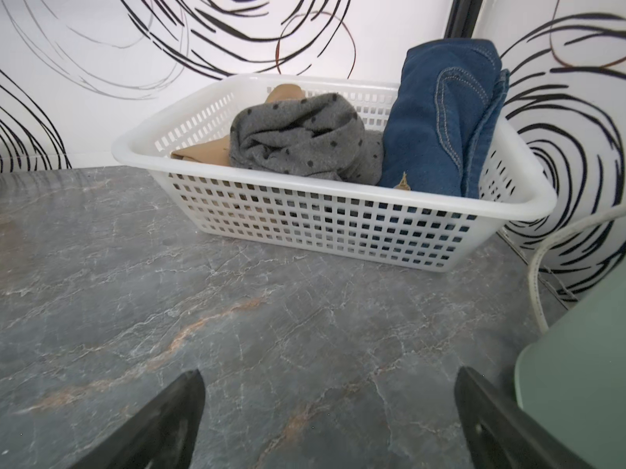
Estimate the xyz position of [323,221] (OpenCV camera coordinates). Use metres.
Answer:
(0.010, -0.011, 0.234)

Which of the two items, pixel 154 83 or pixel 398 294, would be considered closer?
pixel 398 294

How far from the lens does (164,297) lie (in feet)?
0.819

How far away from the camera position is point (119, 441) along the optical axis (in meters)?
0.068

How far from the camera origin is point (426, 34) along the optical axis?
1.332ft

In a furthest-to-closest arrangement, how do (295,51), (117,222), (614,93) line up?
1. (295,51)
2. (117,222)
3. (614,93)

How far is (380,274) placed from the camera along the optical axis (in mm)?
263

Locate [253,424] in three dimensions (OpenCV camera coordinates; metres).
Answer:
(-0.038, 0.117, 0.176)

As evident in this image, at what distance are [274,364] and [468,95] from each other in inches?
11.67

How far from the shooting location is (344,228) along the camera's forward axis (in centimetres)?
23.3

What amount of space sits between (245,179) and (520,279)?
278 millimetres

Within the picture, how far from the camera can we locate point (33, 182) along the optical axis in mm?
394

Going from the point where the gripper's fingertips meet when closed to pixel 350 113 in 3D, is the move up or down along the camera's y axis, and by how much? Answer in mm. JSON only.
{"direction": "up", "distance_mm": 128}

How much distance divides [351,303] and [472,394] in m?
0.156

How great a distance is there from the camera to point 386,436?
0.168m

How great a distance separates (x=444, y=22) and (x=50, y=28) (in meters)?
0.547

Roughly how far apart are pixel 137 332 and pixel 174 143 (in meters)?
0.180

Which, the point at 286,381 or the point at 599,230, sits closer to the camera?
the point at 286,381

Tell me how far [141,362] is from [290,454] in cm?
13.0

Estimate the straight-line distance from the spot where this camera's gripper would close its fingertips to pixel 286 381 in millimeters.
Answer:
114

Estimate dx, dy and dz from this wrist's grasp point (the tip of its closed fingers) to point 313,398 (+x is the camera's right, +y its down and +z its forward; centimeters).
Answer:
(-0.6, 5.7, 9.0)

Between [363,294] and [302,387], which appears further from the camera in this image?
[363,294]

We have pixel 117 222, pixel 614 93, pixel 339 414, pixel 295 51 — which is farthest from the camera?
pixel 295 51

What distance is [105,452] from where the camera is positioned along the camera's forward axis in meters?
0.065

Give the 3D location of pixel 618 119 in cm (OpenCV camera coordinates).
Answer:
(28.0, -9.9, 22.3)

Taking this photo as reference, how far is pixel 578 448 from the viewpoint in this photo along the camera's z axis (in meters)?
0.123

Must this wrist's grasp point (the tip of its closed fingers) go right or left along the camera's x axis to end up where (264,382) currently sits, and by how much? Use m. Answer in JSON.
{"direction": "left", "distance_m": 0.041}
